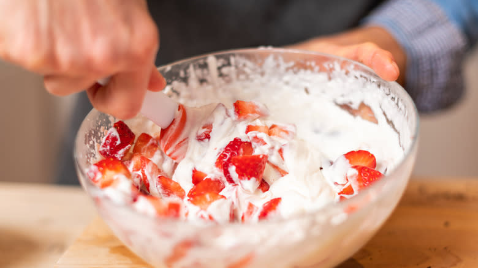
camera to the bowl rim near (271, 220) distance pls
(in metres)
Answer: Approximately 0.418 metres.
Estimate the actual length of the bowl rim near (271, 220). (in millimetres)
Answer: Approximately 240 millimetres.
